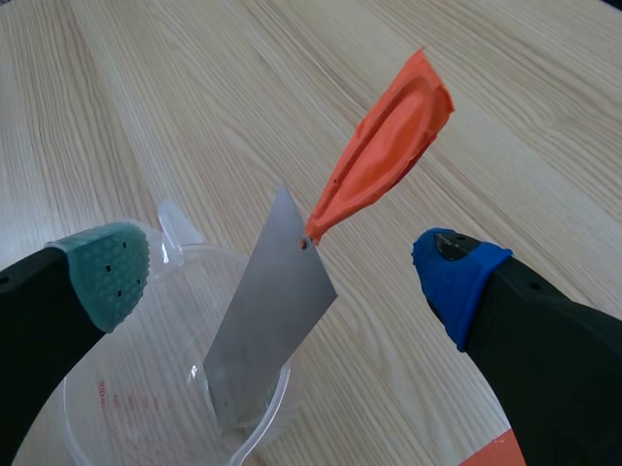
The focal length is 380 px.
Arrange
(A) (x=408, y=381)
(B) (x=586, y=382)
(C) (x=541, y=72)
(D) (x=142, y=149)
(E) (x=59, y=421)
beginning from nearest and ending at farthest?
(B) (x=586, y=382) → (A) (x=408, y=381) → (E) (x=59, y=421) → (C) (x=541, y=72) → (D) (x=142, y=149)

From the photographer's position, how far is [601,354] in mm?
61

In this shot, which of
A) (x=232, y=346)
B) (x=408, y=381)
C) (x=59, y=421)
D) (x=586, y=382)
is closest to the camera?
(x=586, y=382)

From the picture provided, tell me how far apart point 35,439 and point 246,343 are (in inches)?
6.76

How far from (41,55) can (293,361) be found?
0.439 metres

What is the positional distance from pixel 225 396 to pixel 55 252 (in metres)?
0.136

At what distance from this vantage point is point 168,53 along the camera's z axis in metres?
0.377

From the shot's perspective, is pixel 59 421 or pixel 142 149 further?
pixel 142 149

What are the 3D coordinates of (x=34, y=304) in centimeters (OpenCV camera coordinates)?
(-5.9, 1.5, 7.9)

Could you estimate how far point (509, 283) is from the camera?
82 millimetres

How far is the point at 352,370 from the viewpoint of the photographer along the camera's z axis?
215 mm

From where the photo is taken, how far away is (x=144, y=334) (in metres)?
0.245

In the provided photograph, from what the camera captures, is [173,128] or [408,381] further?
[173,128]

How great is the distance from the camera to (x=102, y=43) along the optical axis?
1.330 feet

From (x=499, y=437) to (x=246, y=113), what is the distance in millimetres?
286

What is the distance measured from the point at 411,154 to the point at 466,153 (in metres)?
0.212

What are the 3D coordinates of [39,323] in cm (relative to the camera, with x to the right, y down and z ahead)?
(-5.9, 2.0, 8.0)

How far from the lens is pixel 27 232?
0.984 ft

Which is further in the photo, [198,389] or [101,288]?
[198,389]

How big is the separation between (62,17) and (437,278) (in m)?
0.543

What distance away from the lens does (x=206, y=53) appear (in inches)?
14.44

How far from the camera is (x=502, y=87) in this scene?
29.0cm

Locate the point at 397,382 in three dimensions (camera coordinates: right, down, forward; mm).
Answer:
(44, 83, 208)
